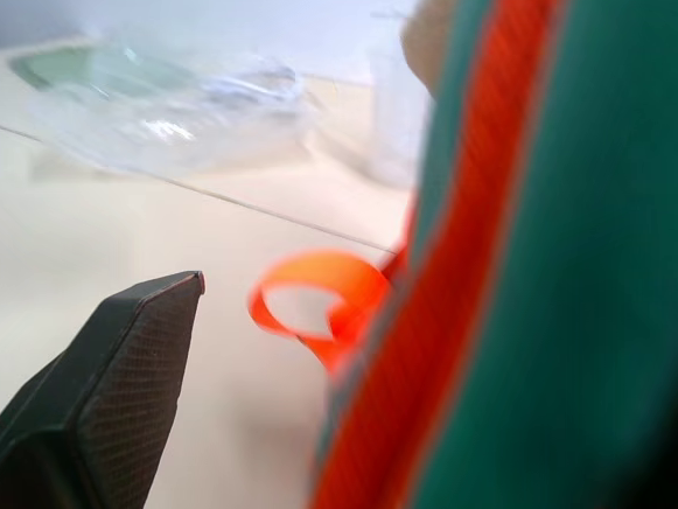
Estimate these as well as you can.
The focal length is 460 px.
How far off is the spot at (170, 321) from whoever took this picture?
8.2 cm
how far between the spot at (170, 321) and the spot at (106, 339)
1.8 cm
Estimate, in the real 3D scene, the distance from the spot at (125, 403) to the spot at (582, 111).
7.5 cm
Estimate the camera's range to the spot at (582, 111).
6.3 cm
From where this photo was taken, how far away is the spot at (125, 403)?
6.3 cm
